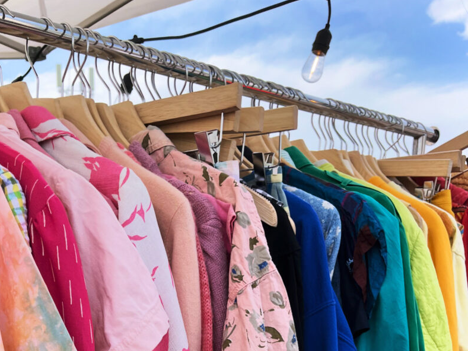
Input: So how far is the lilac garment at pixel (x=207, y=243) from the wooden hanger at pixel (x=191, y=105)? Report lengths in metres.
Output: It's about 0.32m.
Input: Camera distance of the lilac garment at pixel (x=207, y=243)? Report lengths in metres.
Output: Approximately 1.35m.
